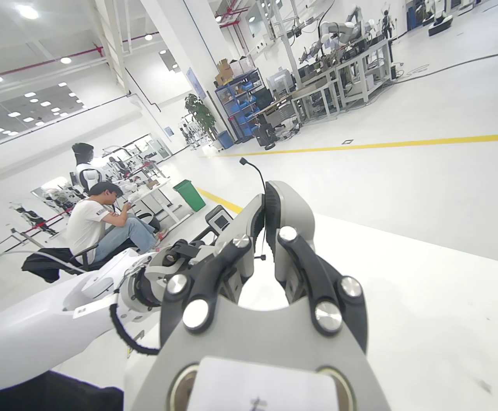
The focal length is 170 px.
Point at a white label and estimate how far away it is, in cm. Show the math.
Pixel: (265, 383)
Edges: (193, 383), (335, 383)
Size in the image = 335 − 193 = 142 px
Physical size ≈ 3.5 cm
Distance = focal length × physical size / size in the image = 170 × 3.5 / 142 = 4.2 cm
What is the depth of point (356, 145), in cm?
219.5
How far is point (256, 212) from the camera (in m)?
0.110
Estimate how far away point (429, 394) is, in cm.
20.6
